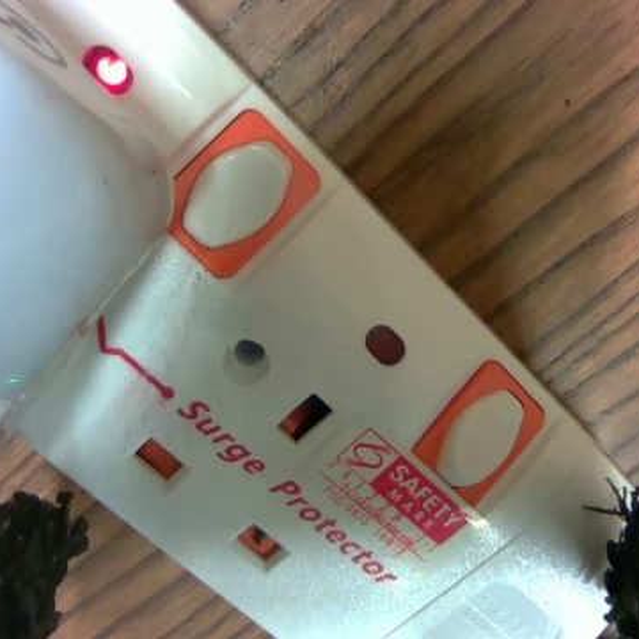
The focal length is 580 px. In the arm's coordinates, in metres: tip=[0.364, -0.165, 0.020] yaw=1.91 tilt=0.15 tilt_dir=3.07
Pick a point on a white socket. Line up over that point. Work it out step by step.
White socket: pixel (318, 418)
Going straight down, the gripper lands at: (345, 527)
Error right in the image ≈ -0.003 m
Error up in the image ≈ 0.020 m
Image right, in the arm's axes = (cos(yaw), sin(yaw)) = (cos(1.91), sin(1.91)) = (-0.333, 0.943)
Image up, in the arm's axes = (-sin(yaw), cos(yaw)) = (-0.943, -0.333)
Move = error right × image right + error up × image up = -0.003 × (-0.333, 0.943) + 0.020 × (-0.943, -0.333) = (-0.018, -0.009) m
Target = tip + move = (0.364, -0.165) + (-0.018, -0.009) = (0.346, -0.174) m
Length of the move = √((-0.018)² + (-0.009)²) = 0.02012 m
Lined up before moving (within 0.02 m)? 0.02012 ≥ 0.02, so no
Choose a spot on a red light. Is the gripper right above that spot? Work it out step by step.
Red light: pixel (107, 70)
Going straight down, the gripper lands at: (345, 527)
Error right in the image ≈ -0.031 m
Error up in the image ≈ 0.070 m
Image right, in the arm's axes = (cos(yaw), sin(yaw)) = (cos(1.91), sin(1.91)) = (-0.333, 0.943)
Image up, in the arm's axes = (-sin(yaw), cos(yaw)) = (-0.943, -0.333)
Move = error right × image right + error up × image up = -0.031 × (-0.333, 0.943) + 0.070 × (-0.943, -0.333) = (-0.056, -0.053) m
Target = tip + move = (0.364, -0.165) + (-0.056, -0.053) = (0.308, -0.218) m
Length of the move = √((-0.056)² + (-0.053)²) = 0.077 m
Lined up (within 0.02 m)? 0.077 ≥ 0.02, so no
